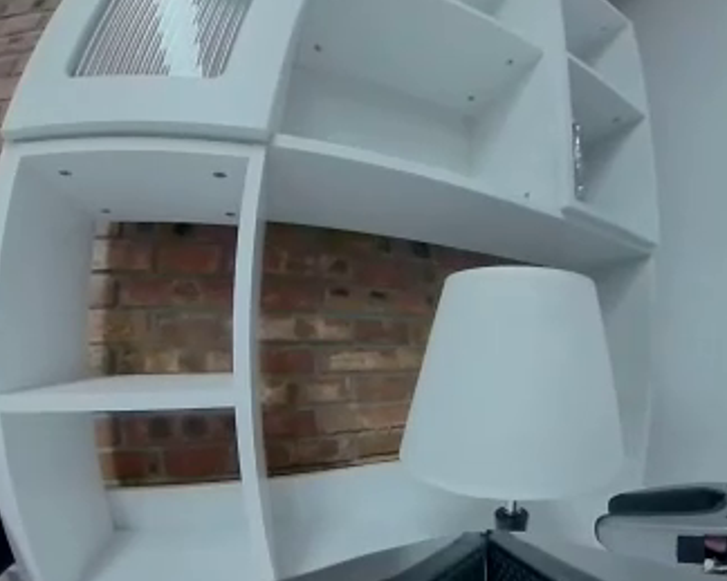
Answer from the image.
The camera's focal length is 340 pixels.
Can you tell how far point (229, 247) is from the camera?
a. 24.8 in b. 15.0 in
a.
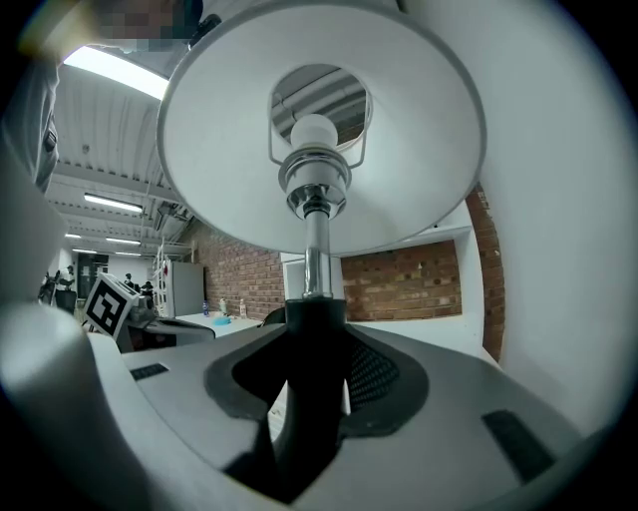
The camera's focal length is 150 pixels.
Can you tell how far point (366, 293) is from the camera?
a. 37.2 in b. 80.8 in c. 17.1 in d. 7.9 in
a.
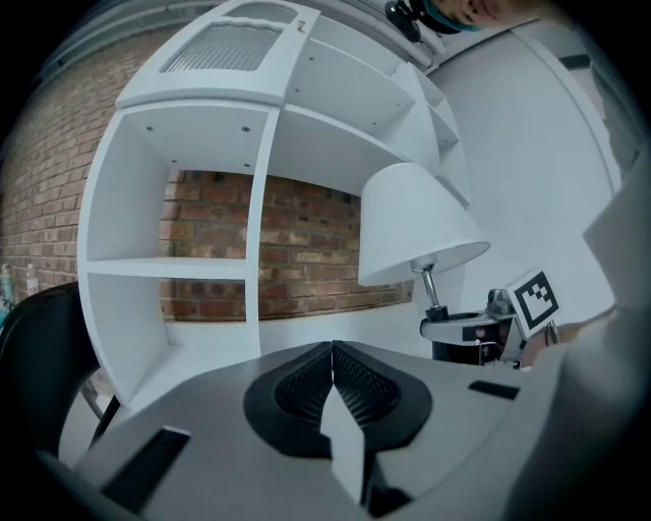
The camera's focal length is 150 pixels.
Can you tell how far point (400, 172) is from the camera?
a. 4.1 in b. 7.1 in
b.
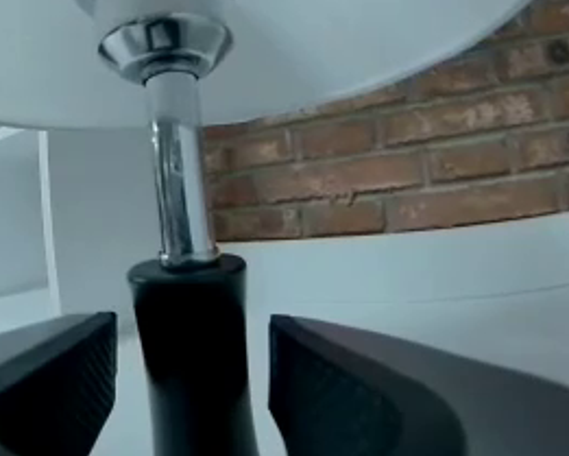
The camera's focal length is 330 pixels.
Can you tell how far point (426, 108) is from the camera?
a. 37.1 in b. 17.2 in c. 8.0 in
b.
